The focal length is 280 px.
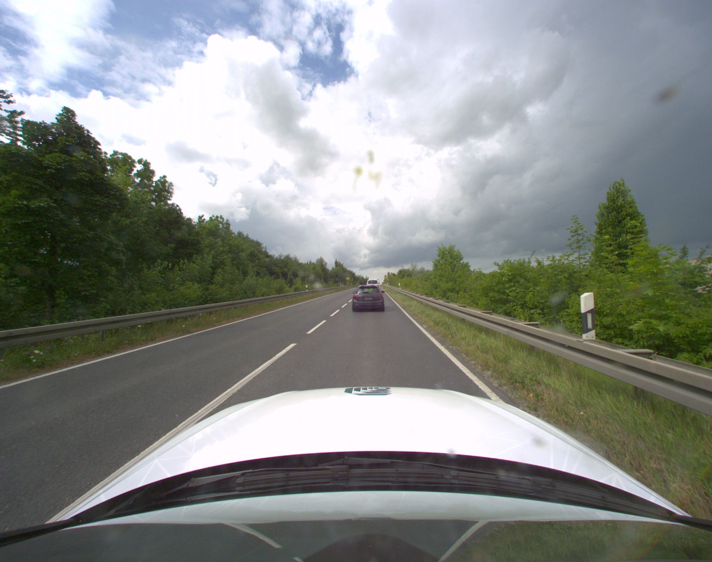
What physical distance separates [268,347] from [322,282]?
47.9 meters

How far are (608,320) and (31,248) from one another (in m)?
14.0

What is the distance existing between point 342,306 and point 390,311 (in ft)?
14.5

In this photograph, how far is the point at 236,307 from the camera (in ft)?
45.3

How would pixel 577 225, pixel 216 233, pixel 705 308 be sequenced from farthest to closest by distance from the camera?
pixel 216 233 > pixel 577 225 > pixel 705 308

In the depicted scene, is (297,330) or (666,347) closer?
(666,347)

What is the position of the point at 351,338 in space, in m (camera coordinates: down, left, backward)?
(1.56, 0.12, -7.68)

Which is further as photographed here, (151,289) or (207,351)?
(151,289)

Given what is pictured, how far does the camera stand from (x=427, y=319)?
33.3 feet

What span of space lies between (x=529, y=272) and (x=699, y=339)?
451 cm

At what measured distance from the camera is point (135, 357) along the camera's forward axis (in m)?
6.25

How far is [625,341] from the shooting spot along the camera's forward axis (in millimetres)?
5256

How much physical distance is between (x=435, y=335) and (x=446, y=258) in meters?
14.0

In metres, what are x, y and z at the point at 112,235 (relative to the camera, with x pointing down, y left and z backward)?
(-1.51, 8.22, -9.77)

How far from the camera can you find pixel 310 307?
17.9 metres

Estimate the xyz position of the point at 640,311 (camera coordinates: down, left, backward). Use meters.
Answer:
(0.57, -5.23, -5.01)

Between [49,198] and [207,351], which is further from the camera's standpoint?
[49,198]

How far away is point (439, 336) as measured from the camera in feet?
25.4

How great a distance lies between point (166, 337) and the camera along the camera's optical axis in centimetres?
837

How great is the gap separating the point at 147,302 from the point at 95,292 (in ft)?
8.94

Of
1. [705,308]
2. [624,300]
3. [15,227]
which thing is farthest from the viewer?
[15,227]

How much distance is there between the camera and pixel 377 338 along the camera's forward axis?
298 inches

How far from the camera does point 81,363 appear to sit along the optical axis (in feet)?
19.3
